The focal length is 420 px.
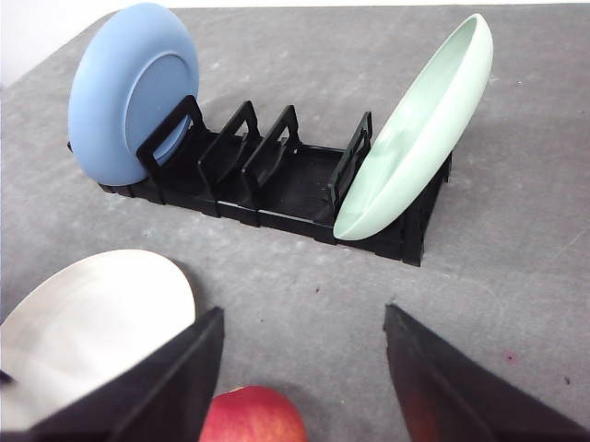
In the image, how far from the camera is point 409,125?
15.33 inches

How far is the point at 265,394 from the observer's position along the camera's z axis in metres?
0.269

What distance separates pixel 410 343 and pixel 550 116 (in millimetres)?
443

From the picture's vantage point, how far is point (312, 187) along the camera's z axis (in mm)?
447

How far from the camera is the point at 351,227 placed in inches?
11.71

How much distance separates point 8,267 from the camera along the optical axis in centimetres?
47.1

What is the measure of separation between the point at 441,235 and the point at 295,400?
0.190 metres

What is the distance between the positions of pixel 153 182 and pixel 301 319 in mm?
233

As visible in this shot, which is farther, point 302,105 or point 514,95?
point 302,105

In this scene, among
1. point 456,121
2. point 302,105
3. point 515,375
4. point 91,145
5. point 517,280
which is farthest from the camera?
point 302,105

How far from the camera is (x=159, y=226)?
46.5 centimetres

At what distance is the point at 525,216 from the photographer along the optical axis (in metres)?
0.373

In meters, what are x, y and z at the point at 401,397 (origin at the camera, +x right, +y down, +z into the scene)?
(0.026, 0.046, 0.109)

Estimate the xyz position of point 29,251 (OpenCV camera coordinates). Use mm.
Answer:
(-314, 37, 481)

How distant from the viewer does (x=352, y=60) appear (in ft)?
1.971

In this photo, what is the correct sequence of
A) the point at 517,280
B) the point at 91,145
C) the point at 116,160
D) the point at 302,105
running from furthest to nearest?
the point at 302,105
the point at 116,160
the point at 91,145
the point at 517,280

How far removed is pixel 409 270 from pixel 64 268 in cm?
36.2

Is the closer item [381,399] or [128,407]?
[128,407]

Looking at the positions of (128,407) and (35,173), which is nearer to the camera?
(128,407)

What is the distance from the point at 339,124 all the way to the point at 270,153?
130mm

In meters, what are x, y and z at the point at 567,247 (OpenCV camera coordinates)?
(0.218, 0.023, 0.346)

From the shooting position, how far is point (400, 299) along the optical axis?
1.139ft

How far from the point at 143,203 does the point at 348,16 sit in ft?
1.495
